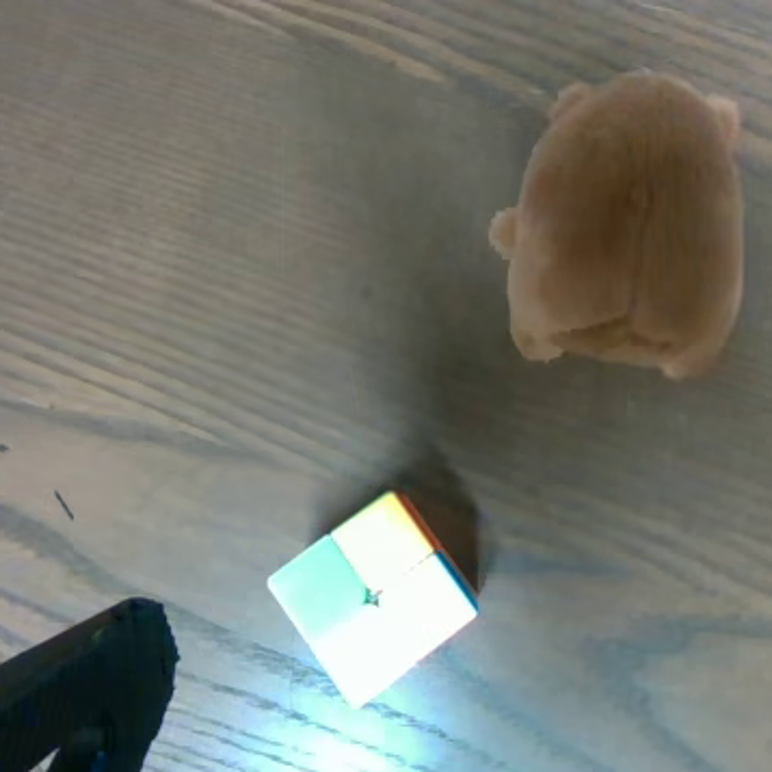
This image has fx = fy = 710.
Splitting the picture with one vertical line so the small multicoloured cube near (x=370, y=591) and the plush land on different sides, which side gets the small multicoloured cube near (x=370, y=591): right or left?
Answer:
left
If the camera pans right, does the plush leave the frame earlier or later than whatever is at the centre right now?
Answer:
later
